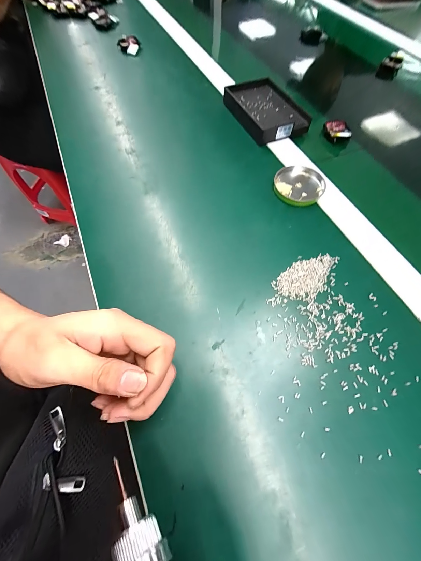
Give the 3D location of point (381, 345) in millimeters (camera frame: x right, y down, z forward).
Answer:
(165, 63, 223)

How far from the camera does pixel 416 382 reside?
208mm

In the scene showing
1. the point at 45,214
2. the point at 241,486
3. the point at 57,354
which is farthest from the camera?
the point at 45,214

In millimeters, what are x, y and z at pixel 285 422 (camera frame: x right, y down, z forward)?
(64, 121, 197)

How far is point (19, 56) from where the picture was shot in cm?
61.2

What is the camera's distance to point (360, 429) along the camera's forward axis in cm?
19.4

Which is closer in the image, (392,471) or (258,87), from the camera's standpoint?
(392,471)

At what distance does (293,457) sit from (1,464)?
0.940ft

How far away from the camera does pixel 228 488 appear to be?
0.589 ft

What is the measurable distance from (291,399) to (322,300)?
0.341 feet

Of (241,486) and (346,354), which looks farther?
(346,354)

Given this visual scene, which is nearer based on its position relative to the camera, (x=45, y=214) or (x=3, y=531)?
(x=3, y=531)

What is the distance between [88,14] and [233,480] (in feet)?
3.099

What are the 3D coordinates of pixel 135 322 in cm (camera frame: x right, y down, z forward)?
(-5.1, 2.9, 15.8)

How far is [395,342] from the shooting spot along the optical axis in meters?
0.224

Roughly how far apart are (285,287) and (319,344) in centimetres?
6.5

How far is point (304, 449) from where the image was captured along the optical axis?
0.623 ft

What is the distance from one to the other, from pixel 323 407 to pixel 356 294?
0.120 meters

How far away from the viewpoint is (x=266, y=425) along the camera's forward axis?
0.197 metres

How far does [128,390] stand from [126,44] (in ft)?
2.221

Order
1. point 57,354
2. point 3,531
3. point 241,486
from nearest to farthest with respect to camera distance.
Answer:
point 57,354, point 241,486, point 3,531

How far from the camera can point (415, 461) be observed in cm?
18.4

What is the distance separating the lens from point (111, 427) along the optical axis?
267 mm
